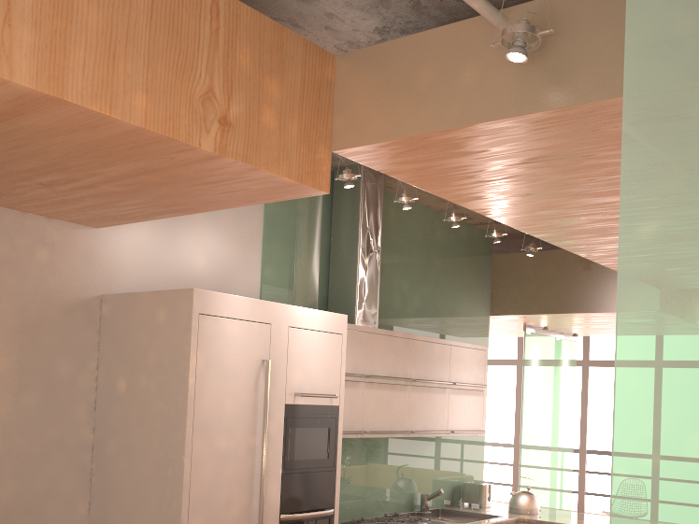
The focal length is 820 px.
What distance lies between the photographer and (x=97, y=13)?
261 centimetres

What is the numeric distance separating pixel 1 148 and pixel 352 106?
4.38 ft

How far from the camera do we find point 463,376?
6488 mm

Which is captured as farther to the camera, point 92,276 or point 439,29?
point 92,276

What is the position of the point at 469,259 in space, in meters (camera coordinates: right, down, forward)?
(1.08, -0.02, 7.43)

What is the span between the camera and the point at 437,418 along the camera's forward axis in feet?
20.2

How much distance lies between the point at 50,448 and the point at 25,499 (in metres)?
0.27

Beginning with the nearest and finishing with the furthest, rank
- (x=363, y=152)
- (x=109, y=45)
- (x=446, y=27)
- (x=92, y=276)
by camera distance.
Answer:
(x=109, y=45) → (x=446, y=27) → (x=363, y=152) → (x=92, y=276)

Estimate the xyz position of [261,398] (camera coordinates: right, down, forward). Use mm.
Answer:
(-459, 706, 4233)

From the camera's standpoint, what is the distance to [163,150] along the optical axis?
2.95 m

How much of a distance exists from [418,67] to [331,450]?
232cm

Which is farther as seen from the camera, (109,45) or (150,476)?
(150,476)

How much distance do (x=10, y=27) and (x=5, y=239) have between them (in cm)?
184

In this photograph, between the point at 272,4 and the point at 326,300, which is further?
the point at 326,300

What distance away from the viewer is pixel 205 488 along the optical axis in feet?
12.7

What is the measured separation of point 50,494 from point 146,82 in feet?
7.61

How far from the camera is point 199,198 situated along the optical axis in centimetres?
362

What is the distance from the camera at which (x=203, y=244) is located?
4.97 metres

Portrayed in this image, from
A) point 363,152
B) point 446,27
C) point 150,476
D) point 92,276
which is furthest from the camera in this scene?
point 92,276

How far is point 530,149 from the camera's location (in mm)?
3309

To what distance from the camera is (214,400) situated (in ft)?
13.1

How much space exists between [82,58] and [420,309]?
4538mm

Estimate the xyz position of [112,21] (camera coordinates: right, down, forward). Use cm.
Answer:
(-73, -73, 265)
